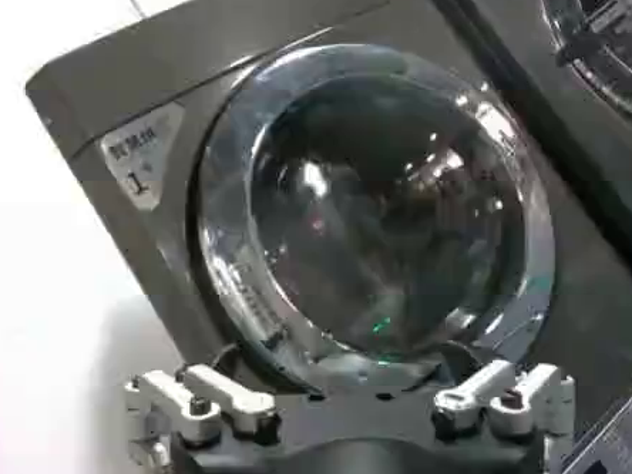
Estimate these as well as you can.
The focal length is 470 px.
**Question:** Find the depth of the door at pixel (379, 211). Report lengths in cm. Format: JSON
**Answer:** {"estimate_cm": 74.6}

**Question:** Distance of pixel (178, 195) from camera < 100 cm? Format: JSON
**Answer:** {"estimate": true}

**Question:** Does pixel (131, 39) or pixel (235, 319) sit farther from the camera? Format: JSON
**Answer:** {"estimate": "pixel (131, 39)"}

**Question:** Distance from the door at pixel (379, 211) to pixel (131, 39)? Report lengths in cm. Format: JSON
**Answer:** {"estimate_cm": 44.4}

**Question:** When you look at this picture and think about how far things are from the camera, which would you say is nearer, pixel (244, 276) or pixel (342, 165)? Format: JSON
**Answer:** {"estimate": "pixel (244, 276)"}

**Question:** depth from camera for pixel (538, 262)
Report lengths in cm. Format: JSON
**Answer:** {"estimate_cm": 68.3}

